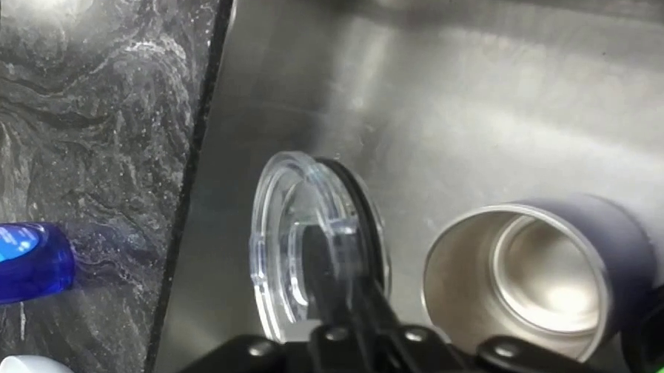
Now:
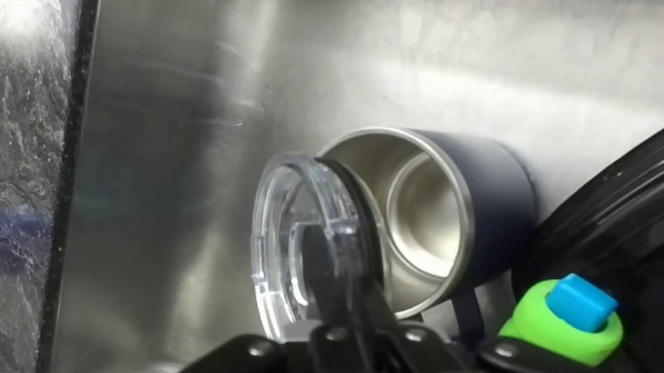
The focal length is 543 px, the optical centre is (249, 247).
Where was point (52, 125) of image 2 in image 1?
[170, 166]
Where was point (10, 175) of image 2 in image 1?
[120, 204]
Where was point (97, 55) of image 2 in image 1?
[216, 101]
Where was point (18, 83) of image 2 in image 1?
[132, 120]
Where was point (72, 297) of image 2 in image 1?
[176, 322]
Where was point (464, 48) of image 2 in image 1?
[586, 109]
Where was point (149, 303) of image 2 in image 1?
[240, 322]
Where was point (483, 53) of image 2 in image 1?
[606, 116]
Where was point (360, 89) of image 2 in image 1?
[470, 136]
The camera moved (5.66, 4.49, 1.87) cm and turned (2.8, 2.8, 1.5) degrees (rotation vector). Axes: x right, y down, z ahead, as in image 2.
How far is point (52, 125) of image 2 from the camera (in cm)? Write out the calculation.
In image 1: (170, 166)
Lens distortion: small
Without the rotation = (170, 166) rotated by (-2.8, -2.8, -1.5) degrees = (141, 195)
Disparity in x = 141 - 52 = 89 px
Pixels from centre = 141 - 249 = -108 px
Depth = (focal length × move right - pixels from centre × move ahead) / disparity = (543 × 5.66 - (-108) × 1.87) / 89 = (3073.38 - (-201.96)) / 89 = 3275.34 / 89 = 36.8 cm
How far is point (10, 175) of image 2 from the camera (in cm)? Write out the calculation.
In image 1: (120, 204)
Lens distortion: small
Without the rotation = (120, 204) rotated by (-2.8, -2.8, -1.5) degrees = (91, 234)
Disparity in x = 91 - 10 = 81 px
Pixels from centre = 91 - 249 = -158 px
Depth = (focal length × move right - pixels from centre × move ahead) / disparity = (543 × 5.66 - (-158) × 1.87) / 81 = (3073.38 - (-295.46)) / 81 = 3368.84 / 81 = 41.6 cm
